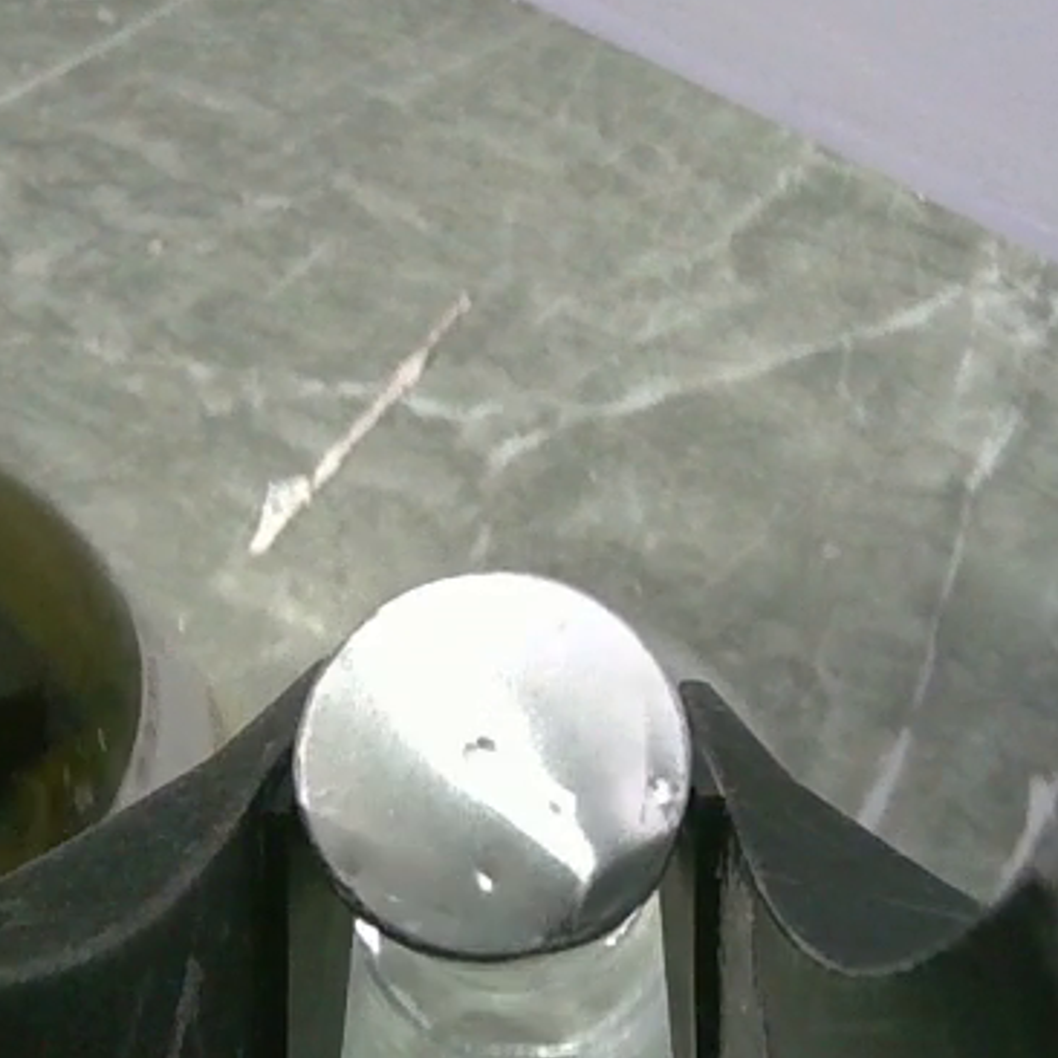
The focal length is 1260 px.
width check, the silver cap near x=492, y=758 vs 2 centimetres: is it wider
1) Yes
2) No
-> 1)
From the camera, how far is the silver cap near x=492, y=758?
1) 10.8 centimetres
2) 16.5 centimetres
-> 1)
